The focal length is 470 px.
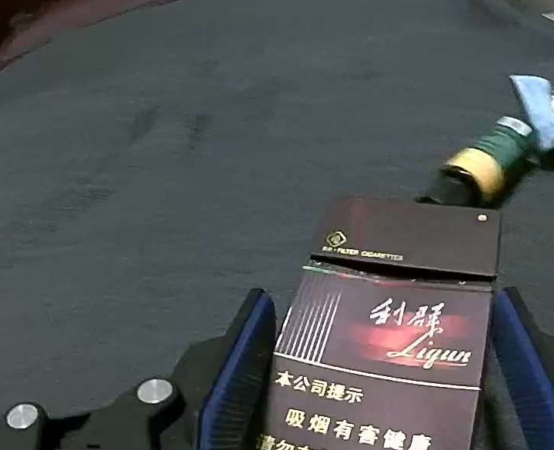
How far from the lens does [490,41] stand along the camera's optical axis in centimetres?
29.1

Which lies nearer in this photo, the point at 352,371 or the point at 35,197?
the point at 352,371

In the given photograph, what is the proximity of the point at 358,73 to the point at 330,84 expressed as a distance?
0.066 ft

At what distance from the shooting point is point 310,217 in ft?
0.683

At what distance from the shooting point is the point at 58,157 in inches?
11.55

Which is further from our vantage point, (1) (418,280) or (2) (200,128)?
(2) (200,128)

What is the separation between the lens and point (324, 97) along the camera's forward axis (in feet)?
0.899

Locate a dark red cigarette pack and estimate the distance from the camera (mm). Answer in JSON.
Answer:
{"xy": [386, 355], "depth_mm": 112}

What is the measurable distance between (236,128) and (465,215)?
16.7 cm

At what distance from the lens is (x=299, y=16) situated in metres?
0.403

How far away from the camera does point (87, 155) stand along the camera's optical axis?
11.26 inches

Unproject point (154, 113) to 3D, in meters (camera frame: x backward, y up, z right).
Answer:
(-0.301, 0.071, -0.083)

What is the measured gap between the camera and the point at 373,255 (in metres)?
0.131

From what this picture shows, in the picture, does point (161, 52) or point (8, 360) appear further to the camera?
point (161, 52)

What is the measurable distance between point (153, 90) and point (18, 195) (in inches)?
4.78

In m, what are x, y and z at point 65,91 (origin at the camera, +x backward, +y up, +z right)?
(-0.370, 0.107, -0.187)

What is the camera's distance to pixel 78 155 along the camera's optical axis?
28.7 centimetres

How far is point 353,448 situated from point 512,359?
0.133 ft
